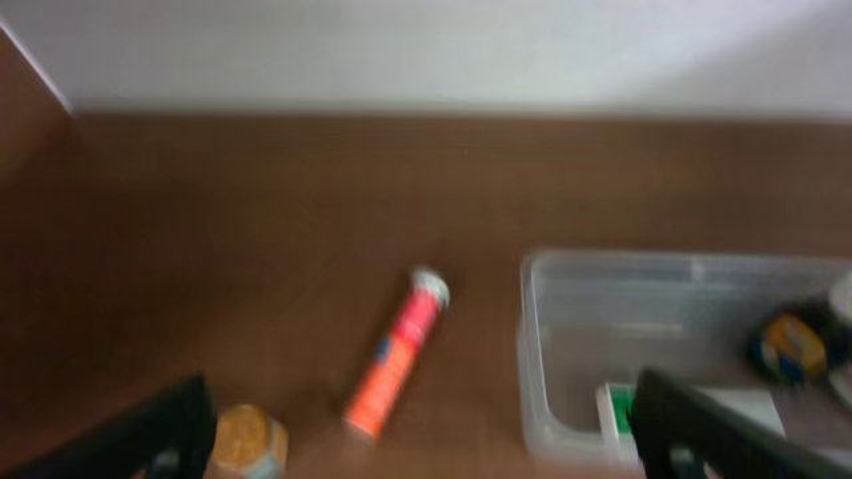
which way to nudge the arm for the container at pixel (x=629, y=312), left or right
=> Right.
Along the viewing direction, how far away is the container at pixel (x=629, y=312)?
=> 36.6 cm, roughly.
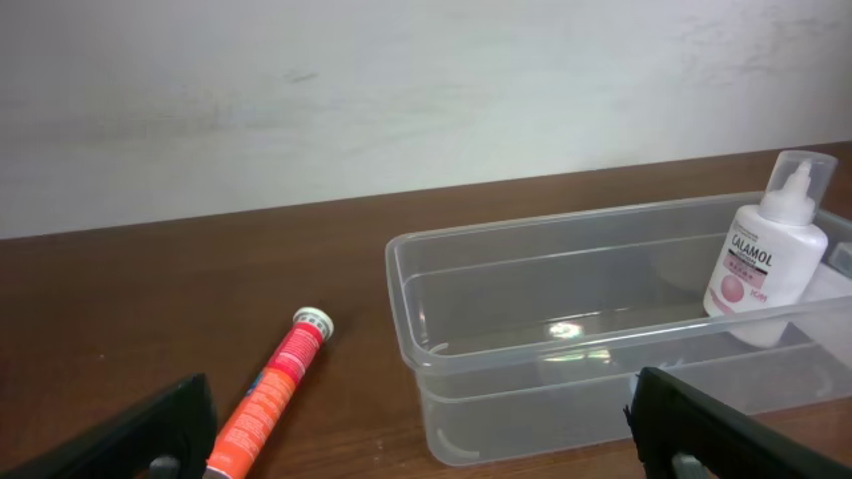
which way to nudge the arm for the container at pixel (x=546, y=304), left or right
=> Right.
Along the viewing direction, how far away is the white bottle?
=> 30.1 cm, roughly.
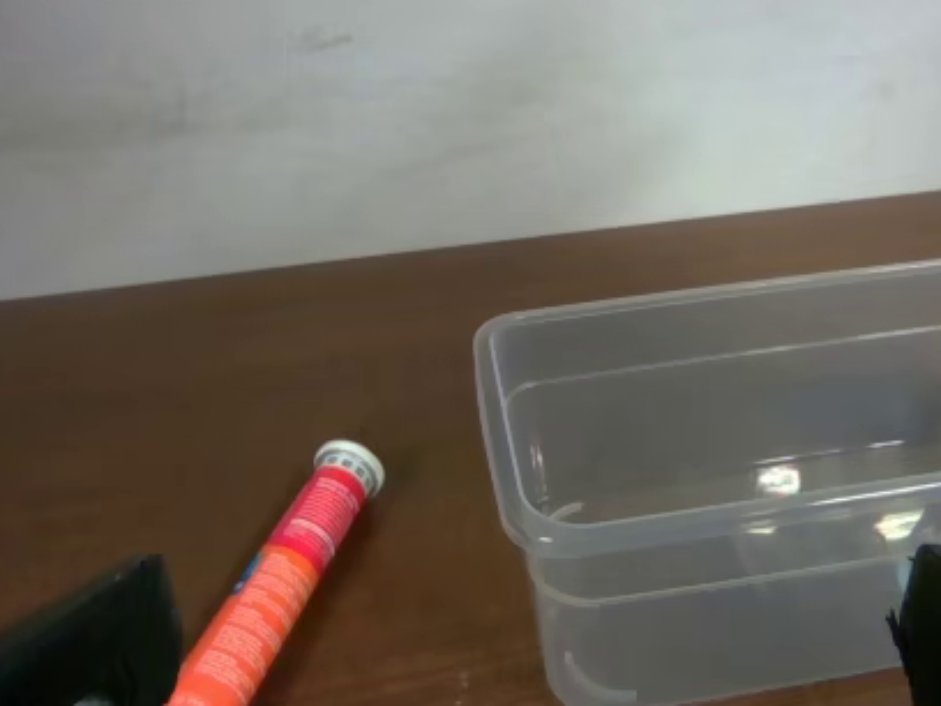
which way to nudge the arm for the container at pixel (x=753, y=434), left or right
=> Right.
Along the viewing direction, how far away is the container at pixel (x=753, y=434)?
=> 36.1 cm, roughly.
